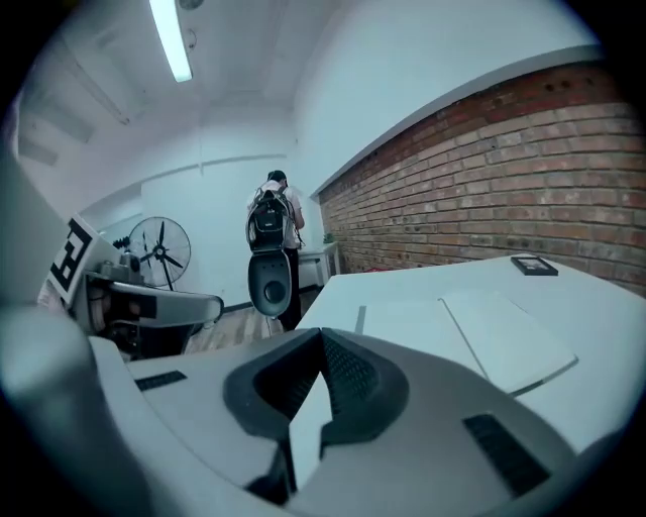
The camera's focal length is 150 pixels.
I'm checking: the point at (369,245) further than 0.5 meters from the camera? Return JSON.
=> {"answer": true}
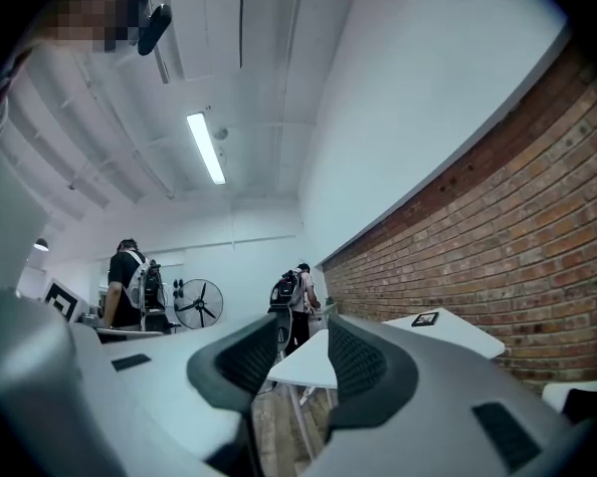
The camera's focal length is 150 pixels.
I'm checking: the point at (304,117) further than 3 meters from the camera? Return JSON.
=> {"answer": false}
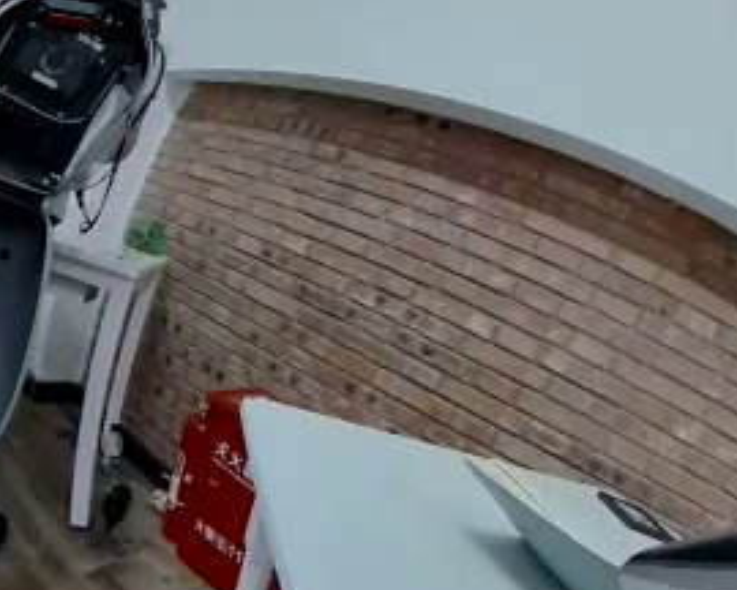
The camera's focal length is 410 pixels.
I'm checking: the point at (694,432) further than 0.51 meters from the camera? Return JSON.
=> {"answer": true}
